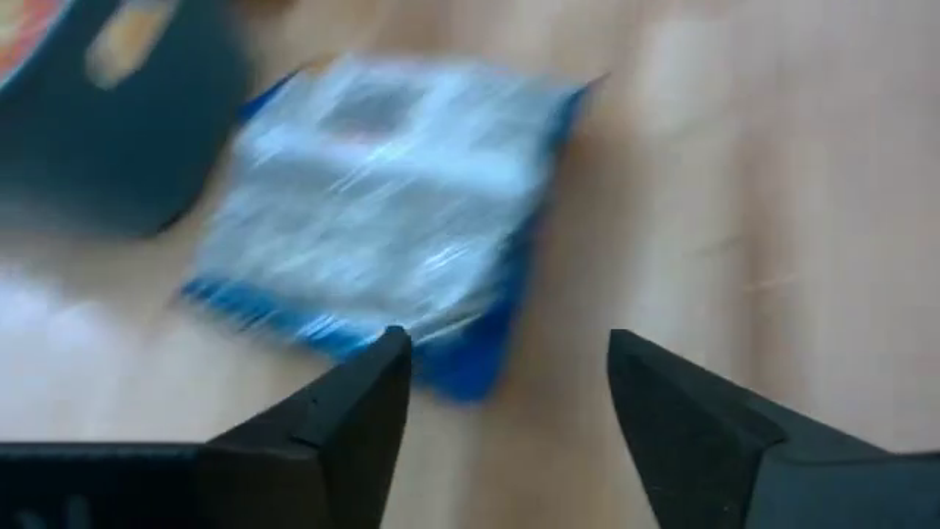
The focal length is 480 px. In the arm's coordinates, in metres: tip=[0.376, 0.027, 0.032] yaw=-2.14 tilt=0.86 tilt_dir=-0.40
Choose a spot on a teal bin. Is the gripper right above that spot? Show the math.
Teal bin: at (109, 149)
Spot straight below the gripper: (534, 395)
Error right in the image ≈ -0.137 m
Error up in the image ≈ 0.080 m
Image right, in the arm's axes = (cos(yaw), sin(yaw)) = (cos(-2.14), sin(-2.14)) = (-0.539, -0.842)
Image up, in the arm's axes = (-sin(yaw), cos(yaw)) = (0.842, -0.539)
Move = error right × image right + error up × image up = -0.137 × (-0.539, -0.842) + 0.080 × (0.842, -0.539) = (0.141, 0.072) m
New position = tip + move = (0.376, 0.027) + (0.141, 0.072) = (0.517, 0.099) m
Length of the move = √(0.141² + 0.072²) = 0.158 m
Lined up (within 0.02 m)? 0.158 ≥ 0.02, so no
